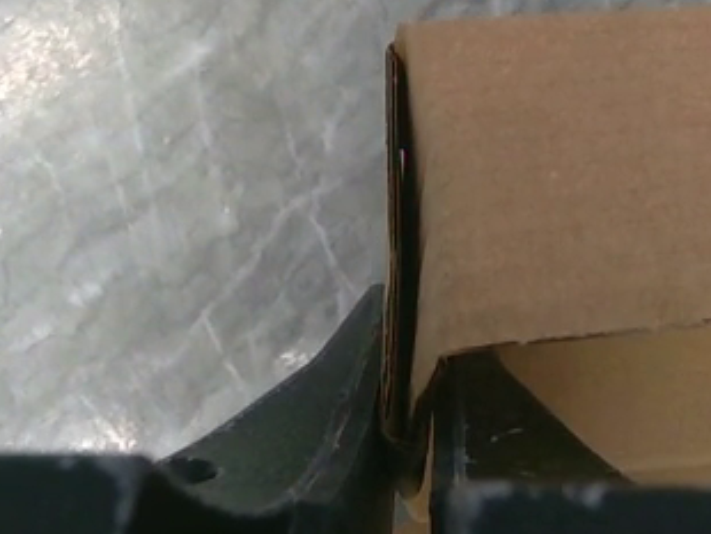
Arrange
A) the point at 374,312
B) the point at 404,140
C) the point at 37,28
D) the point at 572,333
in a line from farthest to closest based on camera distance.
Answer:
the point at 37,28 > the point at 374,312 > the point at 404,140 > the point at 572,333

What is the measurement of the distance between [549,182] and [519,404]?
24mm

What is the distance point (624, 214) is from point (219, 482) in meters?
0.046

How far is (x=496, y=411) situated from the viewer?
3.65 inches

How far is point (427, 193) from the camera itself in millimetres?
94

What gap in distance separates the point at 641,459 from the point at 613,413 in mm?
11

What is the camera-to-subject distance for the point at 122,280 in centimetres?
21.1

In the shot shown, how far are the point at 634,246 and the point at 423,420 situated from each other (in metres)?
0.028

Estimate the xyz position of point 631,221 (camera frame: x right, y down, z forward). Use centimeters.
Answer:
(2.8, -0.5, 8.7)

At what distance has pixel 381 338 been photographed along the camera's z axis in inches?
4.72

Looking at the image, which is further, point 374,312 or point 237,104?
point 237,104

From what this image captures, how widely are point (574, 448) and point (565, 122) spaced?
35mm

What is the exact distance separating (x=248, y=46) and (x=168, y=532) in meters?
0.178

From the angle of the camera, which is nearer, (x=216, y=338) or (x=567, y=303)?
(x=567, y=303)

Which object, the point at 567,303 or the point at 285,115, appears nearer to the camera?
the point at 567,303

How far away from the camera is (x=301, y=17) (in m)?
0.204

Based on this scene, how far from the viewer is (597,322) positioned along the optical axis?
8.2 cm

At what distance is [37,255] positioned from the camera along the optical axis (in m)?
0.207

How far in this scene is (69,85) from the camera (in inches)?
7.90

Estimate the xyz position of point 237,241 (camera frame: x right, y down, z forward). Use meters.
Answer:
(-0.027, -0.006, 0.213)

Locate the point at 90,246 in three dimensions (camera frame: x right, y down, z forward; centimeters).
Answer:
(-5.9, -0.5, 20.9)

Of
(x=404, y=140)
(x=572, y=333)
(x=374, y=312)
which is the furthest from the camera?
(x=374, y=312)

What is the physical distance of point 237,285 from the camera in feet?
0.706
